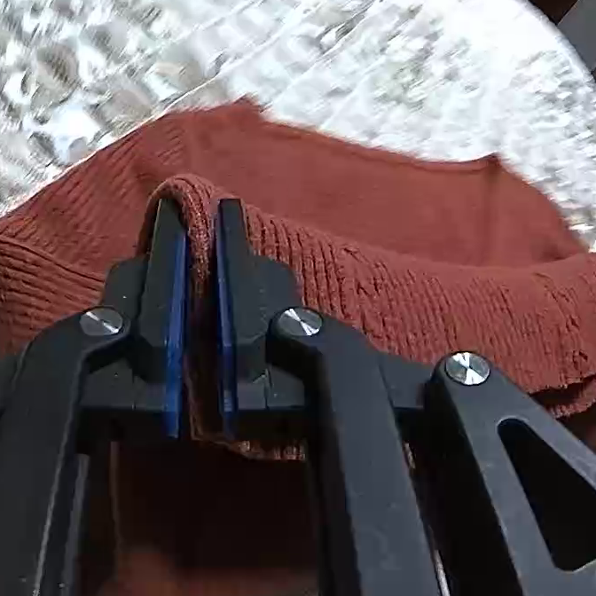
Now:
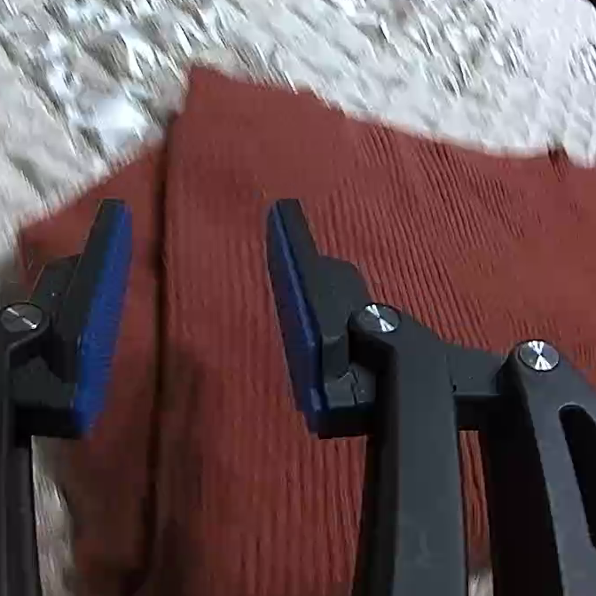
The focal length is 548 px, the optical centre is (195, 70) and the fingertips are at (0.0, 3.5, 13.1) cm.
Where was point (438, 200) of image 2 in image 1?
[375, 209]
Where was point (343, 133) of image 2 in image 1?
[285, 140]
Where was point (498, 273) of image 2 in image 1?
[433, 284]
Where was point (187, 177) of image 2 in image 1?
[141, 181]
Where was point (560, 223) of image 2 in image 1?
[497, 234]
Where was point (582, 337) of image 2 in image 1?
[517, 351]
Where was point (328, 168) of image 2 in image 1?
[270, 173]
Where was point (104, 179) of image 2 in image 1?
[55, 182]
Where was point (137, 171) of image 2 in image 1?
[88, 175]
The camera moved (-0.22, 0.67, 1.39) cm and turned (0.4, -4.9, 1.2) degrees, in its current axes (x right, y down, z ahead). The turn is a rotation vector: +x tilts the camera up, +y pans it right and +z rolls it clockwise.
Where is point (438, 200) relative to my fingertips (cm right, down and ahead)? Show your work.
Match in image 1: (375, 209)
Lens distortion: too large to triangulate
Depth by eye ≈ 23.1 cm
Right of the camera ≈ 11.3 cm
Down from the camera ≈ 6.0 cm
From the fingertips = (right, down, depth) - fingertips = (11.3, 6.0, 23.1) - (0.0, 3.5, 13.1) = (11.3, 2.5, 10.0) cm
Between the fingers? no
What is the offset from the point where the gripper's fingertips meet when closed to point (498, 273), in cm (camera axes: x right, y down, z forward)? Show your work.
Match in image 1: (433, 284)
Lens distortion: too large to triangulate
Depth by eye ≈ 21.1 cm
Right of the camera ≈ 13.9 cm
Down from the camera ≈ 9.3 cm
From the fingertips = (right, down, depth) - fingertips = (13.9, 9.3, 21.1) - (0.0, 3.5, 13.1) = (13.9, 5.8, 8.0) cm
Between the fingers? no
